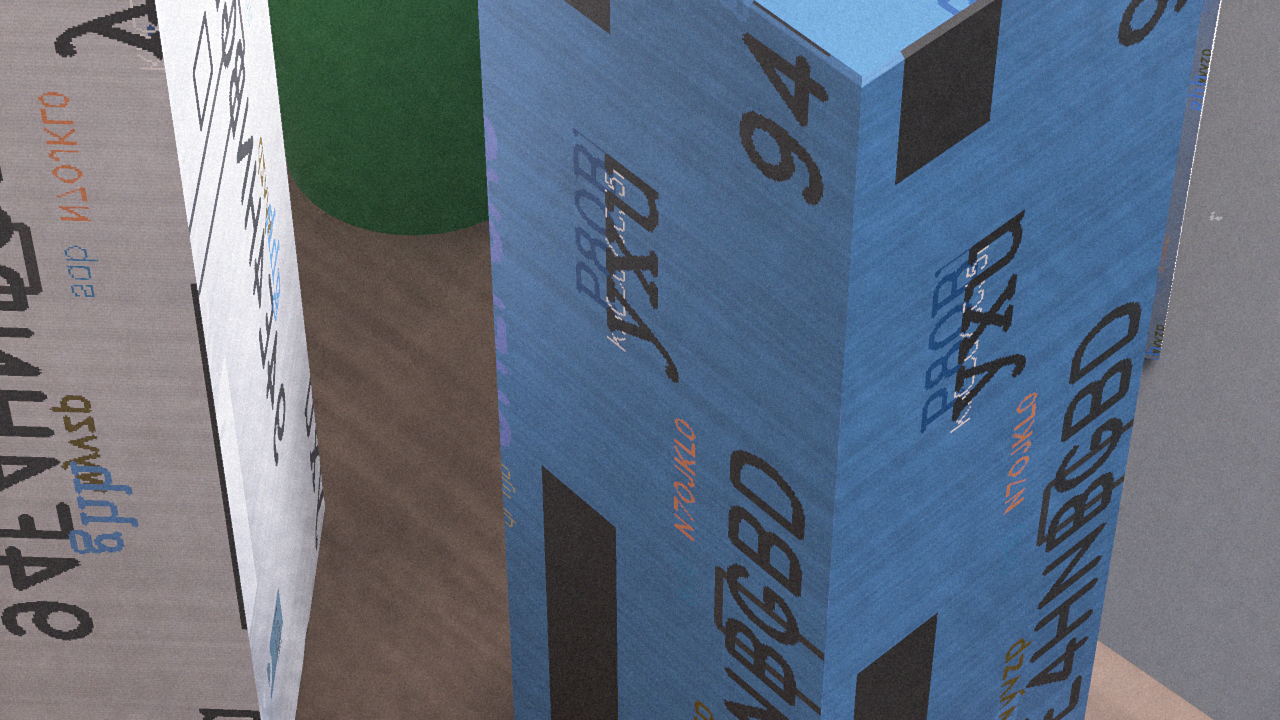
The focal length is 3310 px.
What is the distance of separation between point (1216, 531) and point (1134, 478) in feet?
0.063

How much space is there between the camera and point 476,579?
0.612m

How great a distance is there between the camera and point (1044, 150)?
433mm

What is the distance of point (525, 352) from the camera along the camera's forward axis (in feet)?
1.626

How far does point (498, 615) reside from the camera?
60.7cm

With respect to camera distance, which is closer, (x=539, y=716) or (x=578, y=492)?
(x=578, y=492)

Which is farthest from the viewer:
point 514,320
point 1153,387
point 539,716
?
point 1153,387

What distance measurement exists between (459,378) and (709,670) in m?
0.155

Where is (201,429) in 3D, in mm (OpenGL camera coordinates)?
(-65, -10, -493)

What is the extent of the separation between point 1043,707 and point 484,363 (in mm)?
153

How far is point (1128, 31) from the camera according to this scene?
0.430 metres

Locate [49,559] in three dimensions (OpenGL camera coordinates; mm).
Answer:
(-92, -31, -518)

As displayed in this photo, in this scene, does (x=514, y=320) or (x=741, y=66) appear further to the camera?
(x=514, y=320)

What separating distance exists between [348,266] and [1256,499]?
185mm

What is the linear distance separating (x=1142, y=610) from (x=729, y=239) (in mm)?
204

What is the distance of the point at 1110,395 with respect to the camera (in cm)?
49.2

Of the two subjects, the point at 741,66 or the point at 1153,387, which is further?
the point at 1153,387

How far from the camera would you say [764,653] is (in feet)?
1.599

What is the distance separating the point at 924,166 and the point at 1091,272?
59 millimetres

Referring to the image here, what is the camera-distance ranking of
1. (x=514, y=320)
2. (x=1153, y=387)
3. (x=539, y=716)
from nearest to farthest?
(x=514, y=320)
(x=539, y=716)
(x=1153, y=387)

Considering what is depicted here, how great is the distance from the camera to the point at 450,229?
67.2 centimetres

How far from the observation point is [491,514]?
0.623 metres

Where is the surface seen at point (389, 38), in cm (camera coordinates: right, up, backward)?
(-4.7, 6.0, -62.3)
